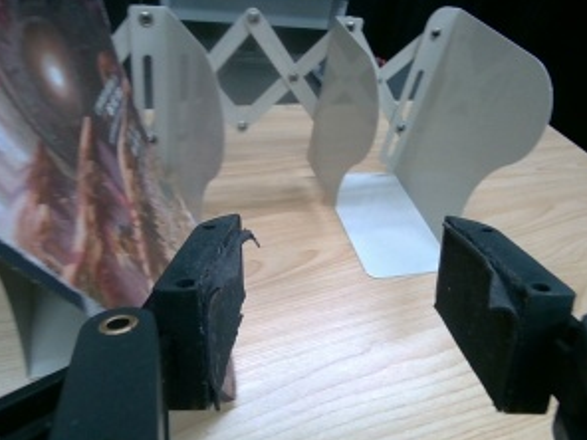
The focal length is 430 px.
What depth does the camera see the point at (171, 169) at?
0.345 m.
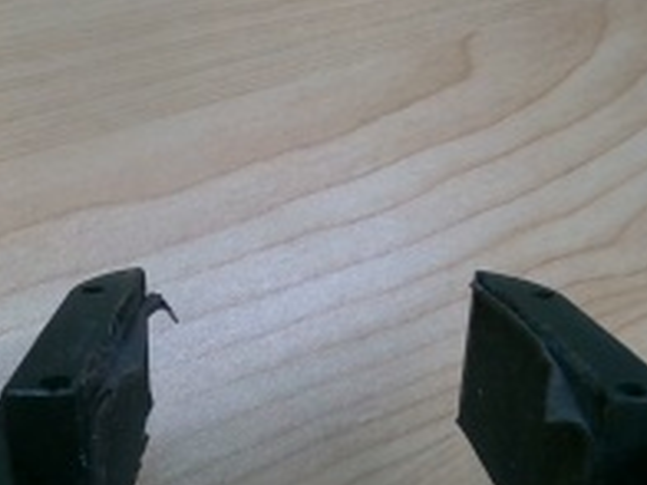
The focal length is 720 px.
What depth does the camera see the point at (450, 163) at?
0.167 m.
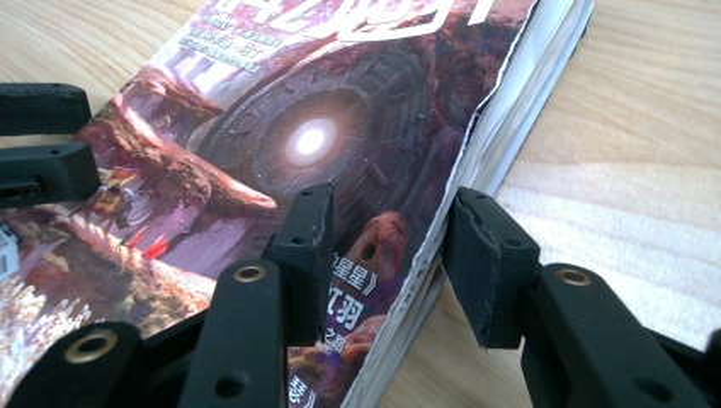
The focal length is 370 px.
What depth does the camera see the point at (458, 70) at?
0.100 m.
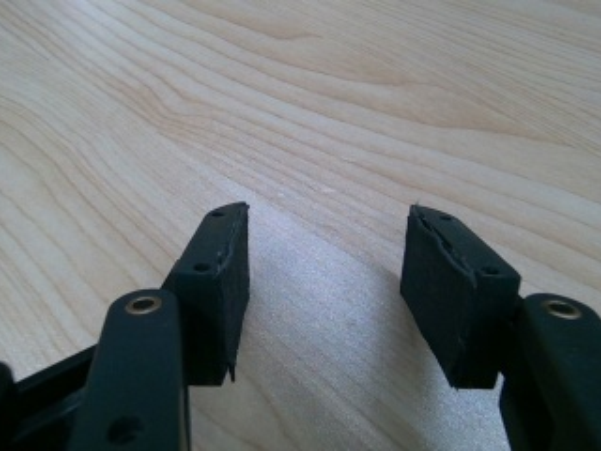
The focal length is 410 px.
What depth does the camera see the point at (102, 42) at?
0.171 m.
